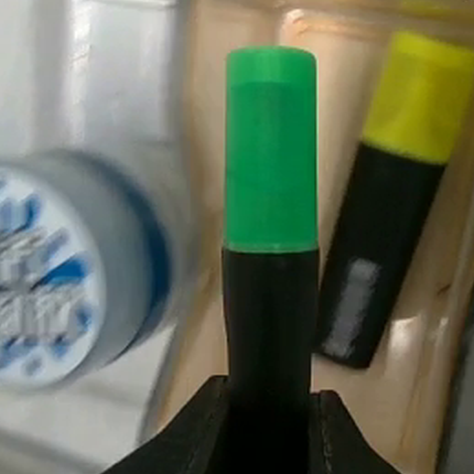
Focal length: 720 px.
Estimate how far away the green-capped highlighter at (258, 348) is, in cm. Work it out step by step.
Actual span ≈ 1.4 cm
Edges: (229, 348), (310, 348)
Apparent span = 310 - 229 = 81 px
Depth = focal length × actual span / apparent span = 720 × 1.4 / 81 = 12.4 cm
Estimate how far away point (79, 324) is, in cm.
18.3
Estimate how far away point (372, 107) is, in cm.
21.5
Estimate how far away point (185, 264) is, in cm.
20.9
